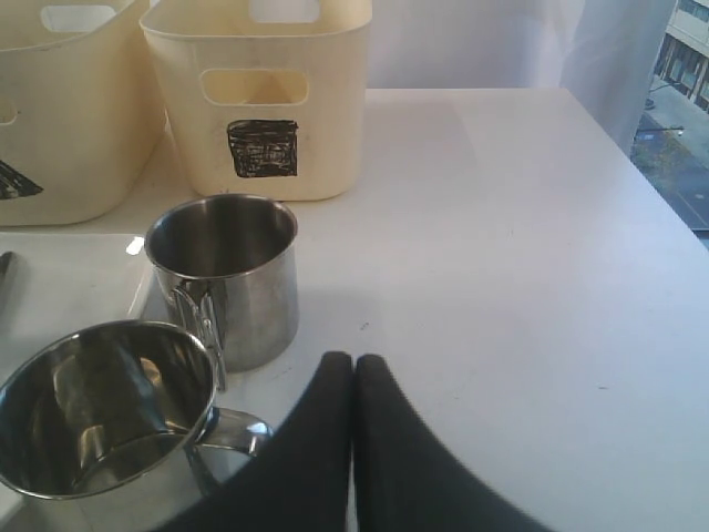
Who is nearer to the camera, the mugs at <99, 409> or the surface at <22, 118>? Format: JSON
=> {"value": "mugs at <99, 409>"}
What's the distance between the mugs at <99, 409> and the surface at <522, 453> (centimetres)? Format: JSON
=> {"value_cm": 23}
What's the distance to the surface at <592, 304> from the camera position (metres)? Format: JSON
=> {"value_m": 0.40}
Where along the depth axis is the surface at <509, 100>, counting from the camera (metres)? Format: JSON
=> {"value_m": 0.72}
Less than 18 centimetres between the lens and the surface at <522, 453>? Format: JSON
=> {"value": false}
